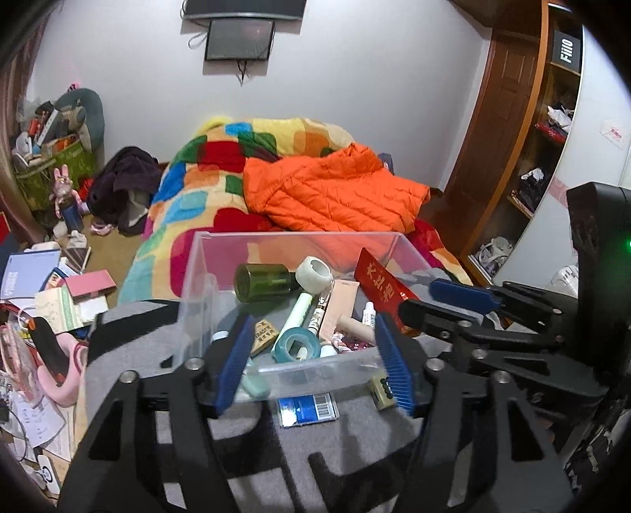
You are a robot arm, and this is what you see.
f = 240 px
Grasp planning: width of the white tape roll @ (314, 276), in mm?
about 40 mm

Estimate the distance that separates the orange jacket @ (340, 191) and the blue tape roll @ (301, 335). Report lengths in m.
about 0.431 m

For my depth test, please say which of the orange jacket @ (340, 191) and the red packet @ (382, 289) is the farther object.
the orange jacket

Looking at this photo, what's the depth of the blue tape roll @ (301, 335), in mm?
about 216 mm

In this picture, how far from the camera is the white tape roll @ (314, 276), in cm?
about 26.8 cm

